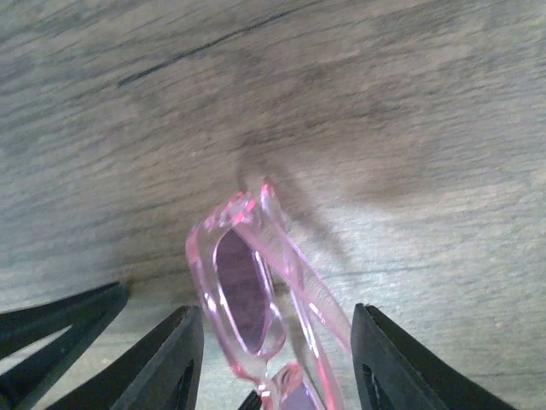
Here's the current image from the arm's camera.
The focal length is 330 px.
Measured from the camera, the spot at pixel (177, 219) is 152 mm away.
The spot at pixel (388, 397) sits 79 mm from the camera.
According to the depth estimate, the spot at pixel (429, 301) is 140 mm from the camera.
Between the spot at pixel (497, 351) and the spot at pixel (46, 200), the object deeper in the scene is the spot at pixel (46, 200).
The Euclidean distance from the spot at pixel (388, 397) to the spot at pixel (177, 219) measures 109 mm.
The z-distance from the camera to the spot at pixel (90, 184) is 155 mm.
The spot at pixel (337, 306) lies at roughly 149 mm from the camera.
